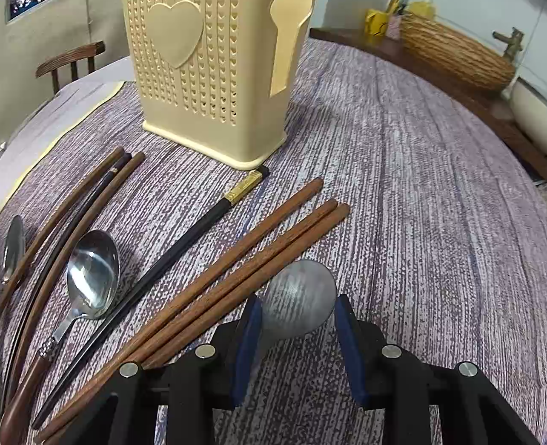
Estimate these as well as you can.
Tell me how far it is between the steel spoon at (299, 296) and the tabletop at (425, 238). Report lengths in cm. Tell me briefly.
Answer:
That's roughly 10.2 cm.
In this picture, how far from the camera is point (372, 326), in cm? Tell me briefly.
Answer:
I'd estimate 8.6 cm.
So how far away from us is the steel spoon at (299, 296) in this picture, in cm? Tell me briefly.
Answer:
12.9 cm.
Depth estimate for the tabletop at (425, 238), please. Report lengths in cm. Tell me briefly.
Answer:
Maybe 16.1 cm.
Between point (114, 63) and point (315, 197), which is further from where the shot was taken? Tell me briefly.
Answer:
That would be point (114, 63).
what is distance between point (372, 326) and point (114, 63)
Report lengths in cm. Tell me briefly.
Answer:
That's roughly 53.2 cm.
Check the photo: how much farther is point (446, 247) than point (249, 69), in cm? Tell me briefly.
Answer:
Roughly 3.2 cm.
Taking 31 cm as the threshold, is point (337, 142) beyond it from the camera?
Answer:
no
